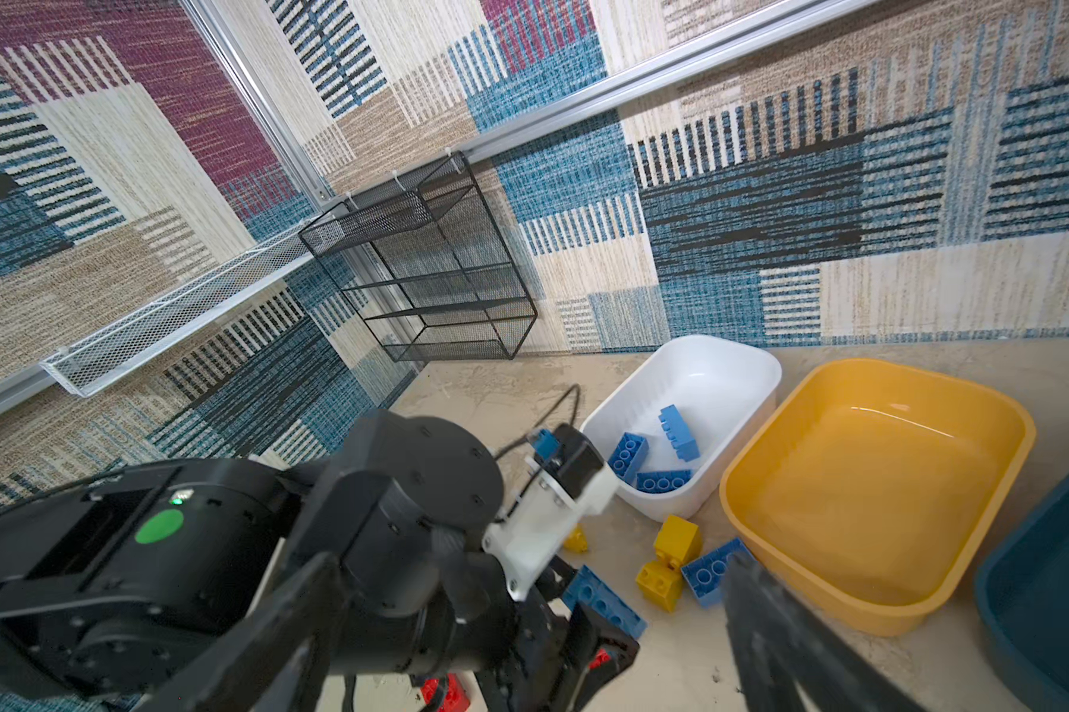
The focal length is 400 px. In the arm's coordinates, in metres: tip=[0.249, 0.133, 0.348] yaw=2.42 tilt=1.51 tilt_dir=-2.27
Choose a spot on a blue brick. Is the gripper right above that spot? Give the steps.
Blue brick: at (703, 573)
Going straight down, the gripper lands: below the picture
Error right in the picture ≈ 0.052 m
Error up in the picture ≈ 0.168 m
Picture right, in the arm's axes = (cos(yaw), sin(yaw)) = (cos(2.42), sin(2.42)) = (-0.751, 0.661)
Picture up, in the arm's axes = (-sin(yaw), cos(yaw)) = (-0.661, -0.751)
Move = error right * picture right + error up * picture up = 0.052 * (-0.751, 0.661) + 0.168 * (-0.661, -0.751) = (-0.150, -0.092) m
Goal = tip + move = (0.249, 0.133) + (-0.150, -0.092) = (0.099, 0.041) m
Length of the move = sqrt((-0.150)^2 + (-0.092)^2) = 0.176 m
Lined up (within 0.02 m)? 0.176 >= 0.02, so no
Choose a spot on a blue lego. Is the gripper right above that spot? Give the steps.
Blue lego: at (676, 427)
Going straight down, the gripper lands: below the picture
Error right in the picture ≈ 0.080 m
Error up in the picture ≈ 0.328 m
Picture right, in the arm's axes = (cos(yaw), sin(yaw)) = (cos(2.42), sin(2.42)) = (-0.751, 0.661)
Picture up, in the arm's axes = (-sin(yaw), cos(yaw)) = (-0.661, -0.751)
Move = error right * picture right + error up * picture up = 0.080 * (-0.751, 0.661) + 0.328 * (-0.661, -0.751) = (-0.277, -0.193) m
Goal = tip + move = (0.249, 0.133) + (-0.277, -0.193) = (-0.028, -0.060) m
Length of the move = sqrt((-0.277)^2 + (-0.193)^2) = 0.338 m
Lined up (within 0.02 m)? 0.338 >= 0.02, so no
